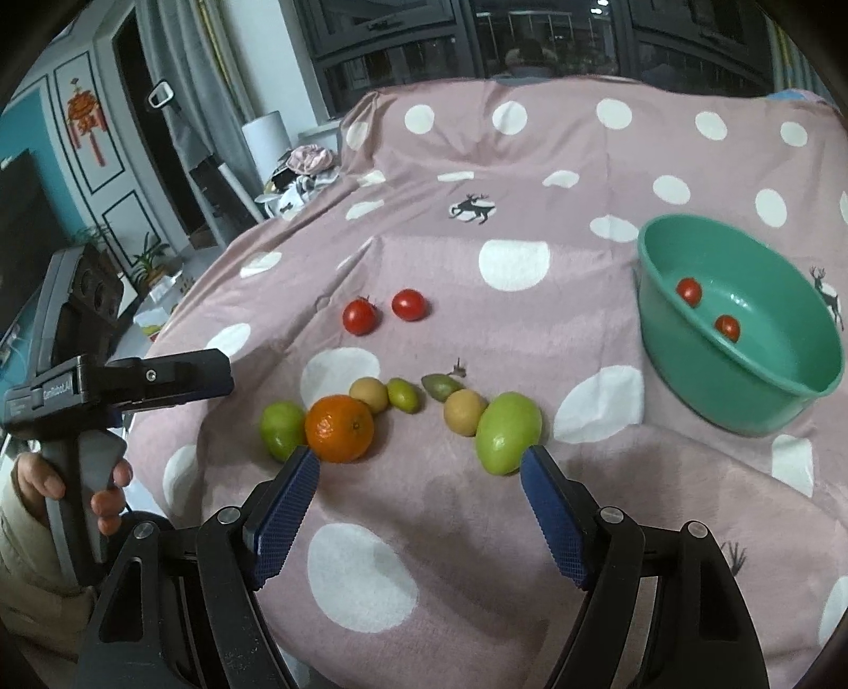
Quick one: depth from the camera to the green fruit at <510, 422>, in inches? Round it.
7 inches
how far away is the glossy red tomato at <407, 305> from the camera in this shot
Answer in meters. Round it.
0.28 meters
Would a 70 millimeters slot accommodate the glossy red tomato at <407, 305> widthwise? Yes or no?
yes
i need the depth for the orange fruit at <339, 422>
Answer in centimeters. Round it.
19 centimeters
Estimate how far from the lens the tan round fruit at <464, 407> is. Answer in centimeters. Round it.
20 centimeters
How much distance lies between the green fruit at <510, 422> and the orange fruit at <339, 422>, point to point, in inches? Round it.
4 inches
